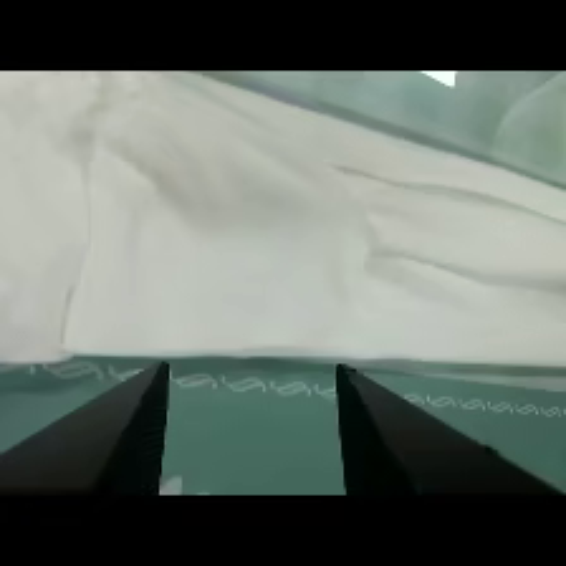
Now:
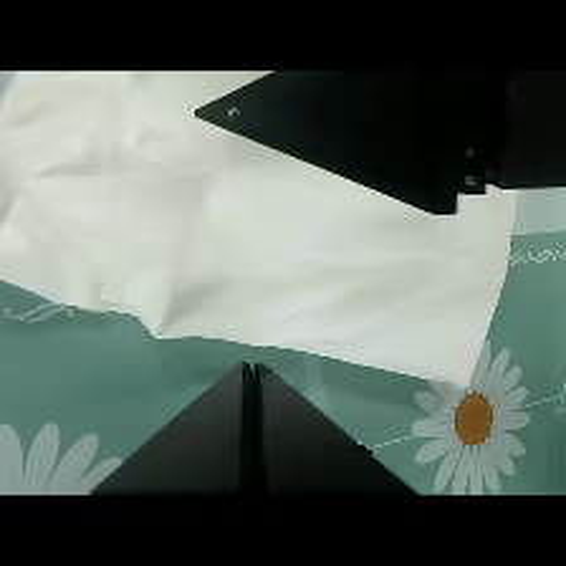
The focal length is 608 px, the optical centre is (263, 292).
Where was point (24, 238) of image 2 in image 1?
[198, 321]
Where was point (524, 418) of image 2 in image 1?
out of view
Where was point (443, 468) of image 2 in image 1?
out of view
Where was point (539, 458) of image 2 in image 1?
out of view
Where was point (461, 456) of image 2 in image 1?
out of view
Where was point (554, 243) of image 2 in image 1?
out of view
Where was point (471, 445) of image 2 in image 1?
out of view
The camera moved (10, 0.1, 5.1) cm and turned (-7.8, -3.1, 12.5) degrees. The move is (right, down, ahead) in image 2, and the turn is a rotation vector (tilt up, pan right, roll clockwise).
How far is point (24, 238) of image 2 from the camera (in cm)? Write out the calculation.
Same point in image 1: (198, 321)
Lens distortion: small
Without the rotation = (198, 321) rotated by (7.8, 3.1, -12.5) degrees = (230, 249)
Disparity in x = 230 - 24 = 206 px
Pixels from centre = 230 - 263 = -33 px
Depth = (focal length * move right - pixels from centre * move ahead) / disparity = (608 * 10 - (-33) * 5.1) / 206 = (6080 - (-168.3)) / 206 = 6248.3 / 206 = 30.3 cm
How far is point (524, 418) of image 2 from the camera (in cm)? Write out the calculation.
Same point in image 1: out of view, so can't triangulate
Depth ≈ 47.0 cm
